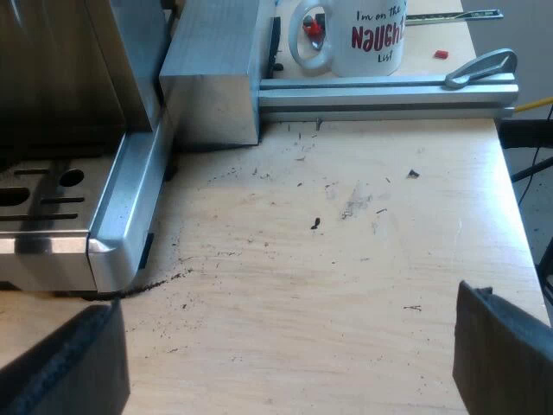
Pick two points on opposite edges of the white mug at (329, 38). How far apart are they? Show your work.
Physical size ≈ 11.4 cm
Endpoints: (289, 38), (403, 38)
Size in the image = 403 - 289 = 114 px
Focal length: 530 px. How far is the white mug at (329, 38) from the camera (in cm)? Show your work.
Depth = focal length × physical size / size in the image = 530 × 11.4 / 114 = 53.0 cm
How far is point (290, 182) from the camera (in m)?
0.464
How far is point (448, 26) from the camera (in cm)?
60.8
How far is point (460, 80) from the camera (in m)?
0.478
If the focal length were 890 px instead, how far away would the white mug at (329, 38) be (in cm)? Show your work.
Depth = focal length × physical size / size in the image = 890 × 11.4 / 114 = 89.0 cm
